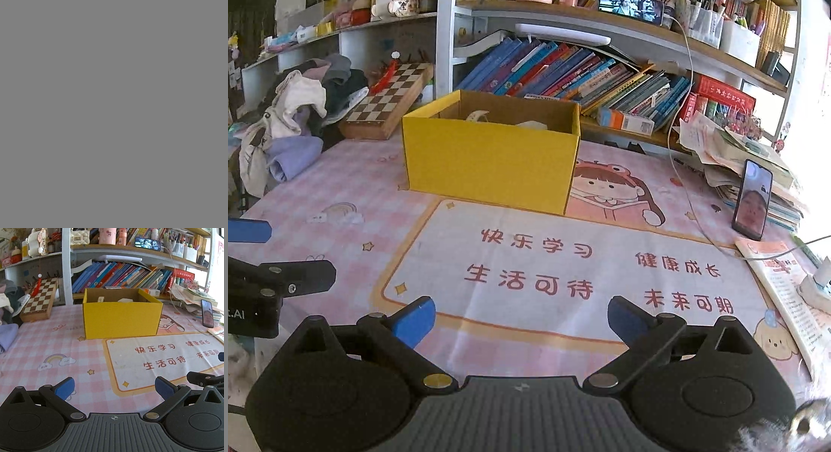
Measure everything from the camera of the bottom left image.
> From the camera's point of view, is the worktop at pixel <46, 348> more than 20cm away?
Yes.
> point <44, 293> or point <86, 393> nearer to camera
point <86, 393>
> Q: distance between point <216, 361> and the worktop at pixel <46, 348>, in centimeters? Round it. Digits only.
55
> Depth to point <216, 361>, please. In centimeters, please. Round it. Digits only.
32
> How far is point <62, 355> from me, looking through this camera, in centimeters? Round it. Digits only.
33
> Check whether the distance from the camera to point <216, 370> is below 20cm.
No.
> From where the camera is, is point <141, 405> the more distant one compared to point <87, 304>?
No.
